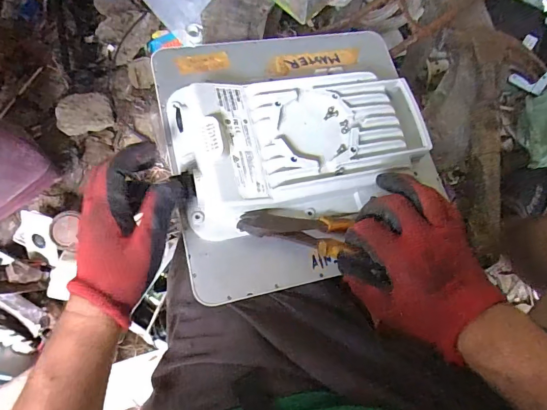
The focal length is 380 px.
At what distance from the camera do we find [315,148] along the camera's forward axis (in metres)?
0.405

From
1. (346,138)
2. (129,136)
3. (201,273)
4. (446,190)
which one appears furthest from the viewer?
(129,136)

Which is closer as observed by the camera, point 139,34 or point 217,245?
point 217,245

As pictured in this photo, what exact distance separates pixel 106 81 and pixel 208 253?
0.680 meters

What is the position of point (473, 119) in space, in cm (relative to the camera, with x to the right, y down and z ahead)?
(25.0, -10.7, 47.3)

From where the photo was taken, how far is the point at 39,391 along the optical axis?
28.6cm

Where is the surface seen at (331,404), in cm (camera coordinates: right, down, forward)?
(5.0, 17.3, 32.7)

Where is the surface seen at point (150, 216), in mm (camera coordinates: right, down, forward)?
(-105, 9, 321)

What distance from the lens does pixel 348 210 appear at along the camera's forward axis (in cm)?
41.8

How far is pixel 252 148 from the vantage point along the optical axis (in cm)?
39.1

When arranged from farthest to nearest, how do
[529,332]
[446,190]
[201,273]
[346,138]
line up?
[446,190] > [346,138] > [201,273] > [529,332]

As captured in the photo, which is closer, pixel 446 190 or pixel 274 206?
pixel 274 206

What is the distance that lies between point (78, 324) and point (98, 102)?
2.188 feet

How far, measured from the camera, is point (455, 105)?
1.617 ft

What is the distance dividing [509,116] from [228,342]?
84.8 cm

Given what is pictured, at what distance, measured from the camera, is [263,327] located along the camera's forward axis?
1.180 ft

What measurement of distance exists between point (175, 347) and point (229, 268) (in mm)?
95

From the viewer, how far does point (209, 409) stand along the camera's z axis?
13.59 inches

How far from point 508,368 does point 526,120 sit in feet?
2.342

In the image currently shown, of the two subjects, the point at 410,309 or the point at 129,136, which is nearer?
the point at 410,309

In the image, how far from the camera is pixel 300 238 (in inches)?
14.83

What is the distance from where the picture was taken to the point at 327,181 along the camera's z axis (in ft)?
1.301

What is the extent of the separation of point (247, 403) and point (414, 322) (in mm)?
163
